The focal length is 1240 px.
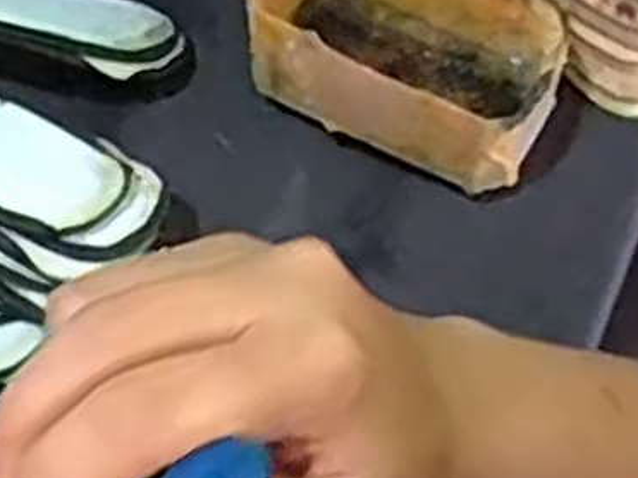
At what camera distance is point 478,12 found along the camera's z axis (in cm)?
53.5

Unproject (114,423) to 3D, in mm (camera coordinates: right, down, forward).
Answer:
(-37, 33, 222)

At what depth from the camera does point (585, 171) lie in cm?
55.0

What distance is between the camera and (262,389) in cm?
22.8

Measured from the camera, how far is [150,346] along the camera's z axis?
232mm

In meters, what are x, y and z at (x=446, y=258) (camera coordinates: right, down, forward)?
(0.055, 0.009, 0.532)

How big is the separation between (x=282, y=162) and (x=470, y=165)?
0.083 metres

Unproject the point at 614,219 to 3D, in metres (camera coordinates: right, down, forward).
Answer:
(0.132, -0.009, 0.556)

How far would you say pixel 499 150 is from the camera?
495mm

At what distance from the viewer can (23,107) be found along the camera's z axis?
1.636 ft

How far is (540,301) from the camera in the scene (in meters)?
0.532

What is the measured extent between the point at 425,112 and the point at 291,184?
0.071m

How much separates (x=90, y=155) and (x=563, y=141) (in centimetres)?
20.5

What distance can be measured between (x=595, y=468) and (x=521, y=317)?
0.207 m

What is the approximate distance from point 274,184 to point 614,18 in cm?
16.3

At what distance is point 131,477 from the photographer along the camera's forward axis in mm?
221

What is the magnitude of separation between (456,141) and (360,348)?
0.265m

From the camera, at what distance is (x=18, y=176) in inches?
18.52
